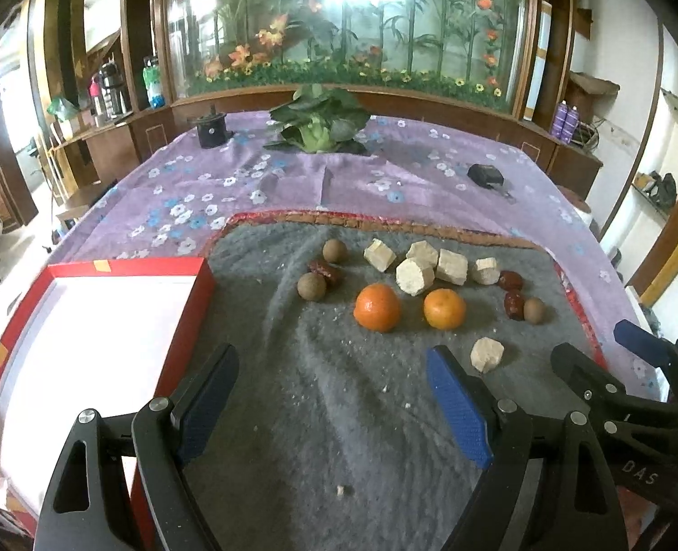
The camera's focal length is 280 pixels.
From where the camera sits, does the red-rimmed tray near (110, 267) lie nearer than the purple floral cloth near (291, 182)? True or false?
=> True.
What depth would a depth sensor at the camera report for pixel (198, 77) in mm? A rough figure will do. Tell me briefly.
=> The camera's distance to pixel (198, 77) comes out to 1025mm.
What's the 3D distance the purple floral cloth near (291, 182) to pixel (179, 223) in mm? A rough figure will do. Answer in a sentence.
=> The segment joining the purple floral cloth near (291, 182) and pixel (179, 223) has a length of 158mm.
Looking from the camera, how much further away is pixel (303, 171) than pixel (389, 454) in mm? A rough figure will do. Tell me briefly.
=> Measured from the camera, pixel (303, 171) sits behind pixel (389, 454) by 244mm.
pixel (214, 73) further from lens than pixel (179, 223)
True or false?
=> True.
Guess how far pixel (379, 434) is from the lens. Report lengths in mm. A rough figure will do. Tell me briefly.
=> The z-distance from the camera to pixel (379, 434) is 150mm.
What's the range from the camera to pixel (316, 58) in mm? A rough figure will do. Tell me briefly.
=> In camera coordinates, pixel (316, 58) has a depth of 1030mm.
